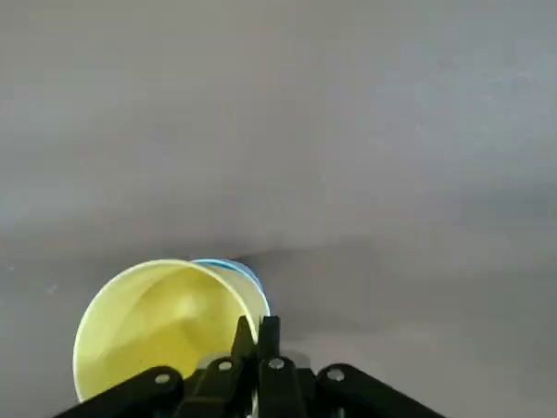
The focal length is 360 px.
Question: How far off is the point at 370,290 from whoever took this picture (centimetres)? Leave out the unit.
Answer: 29.0

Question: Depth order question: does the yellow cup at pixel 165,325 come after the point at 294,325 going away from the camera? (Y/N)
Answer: N

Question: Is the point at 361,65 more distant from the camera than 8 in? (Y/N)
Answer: Y

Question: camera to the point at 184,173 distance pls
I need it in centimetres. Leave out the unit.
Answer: 30.3

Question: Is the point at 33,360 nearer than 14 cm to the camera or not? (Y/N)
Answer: N

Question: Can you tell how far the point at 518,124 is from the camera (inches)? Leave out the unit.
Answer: 10.5

